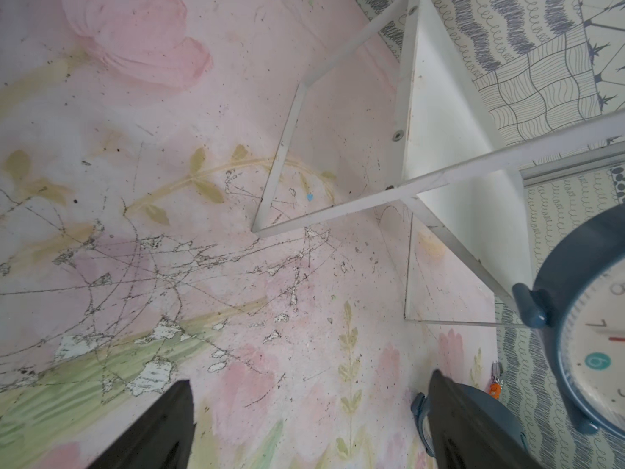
Report fingertip-to-blue clock located at (624, 301) range. I need it in centimetres.
=> Roughly 15.5 centimetres.
